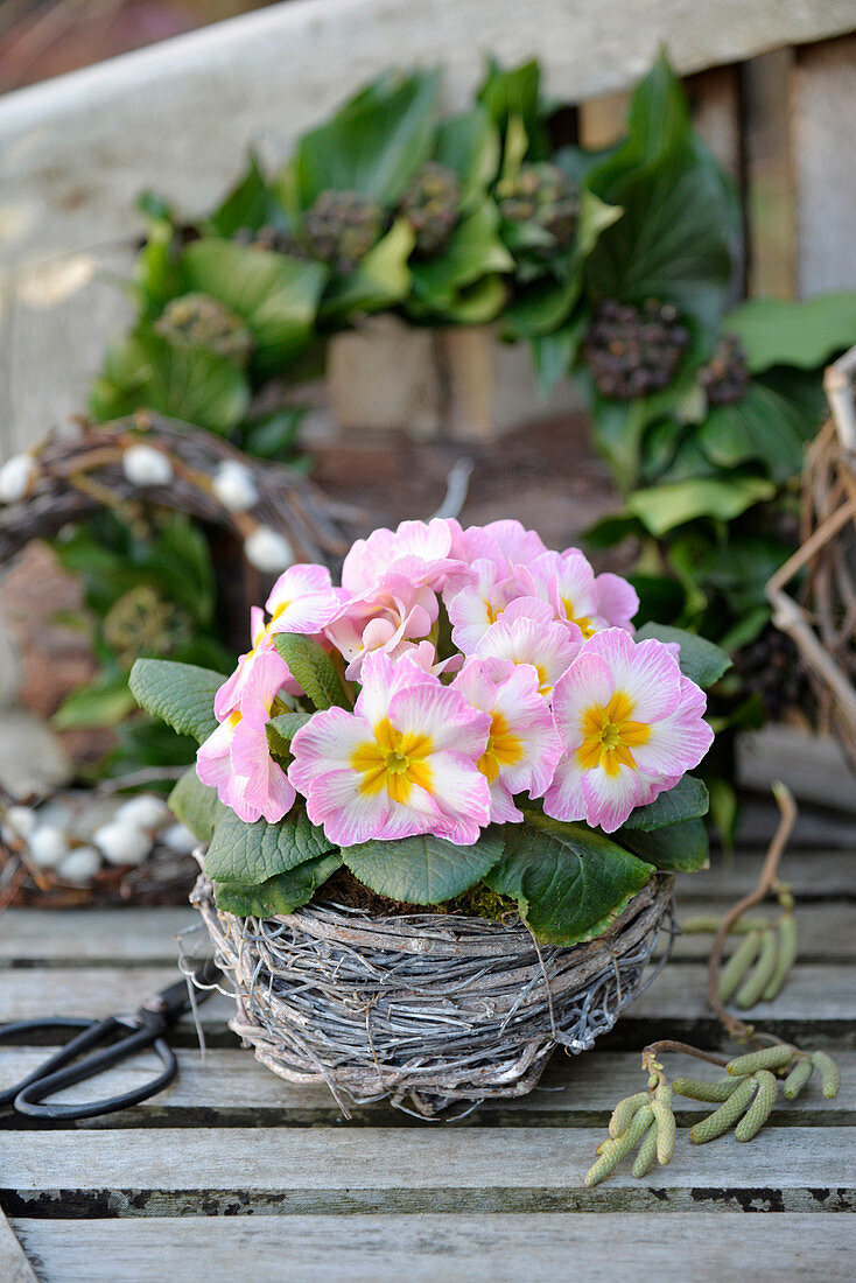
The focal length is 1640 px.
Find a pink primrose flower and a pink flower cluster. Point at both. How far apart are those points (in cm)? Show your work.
Pink primrose flower: at (624, 729), depth ≈ 49.5 cm
Pink flower cluster: at (460, 695), depth ≈ 46.8 cm
Offset across the image ≈ 5.1 cm
Depth offset = 49.5 - 46.8 = 2.7 cm
Straight-line distance = sqrt(offset across the image^2 + depth offset^2) = sqrt(5.1^2 + 2.7^2) = 5.8 cm
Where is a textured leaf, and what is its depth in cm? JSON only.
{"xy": [664, 209], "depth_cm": 78.2}
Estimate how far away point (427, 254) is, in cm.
81.6
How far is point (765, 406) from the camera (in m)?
0.78
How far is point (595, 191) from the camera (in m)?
0.79
